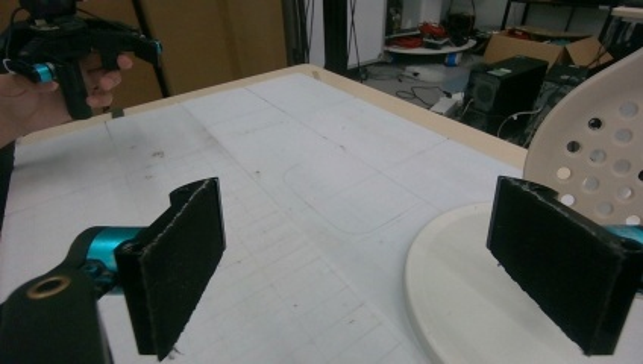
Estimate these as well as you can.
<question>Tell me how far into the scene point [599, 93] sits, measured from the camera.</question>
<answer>14.3 cm</answer>
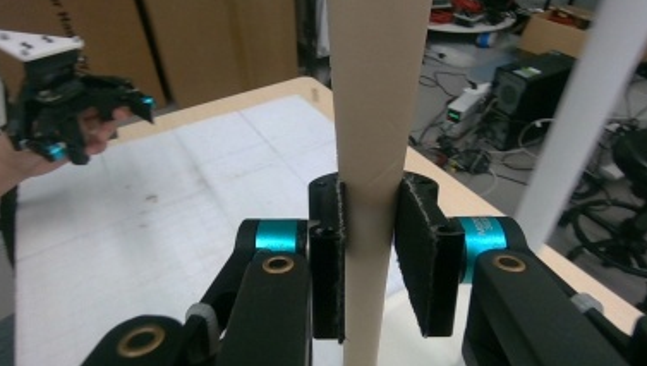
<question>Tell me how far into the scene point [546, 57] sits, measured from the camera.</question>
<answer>169.5 cm</answer>
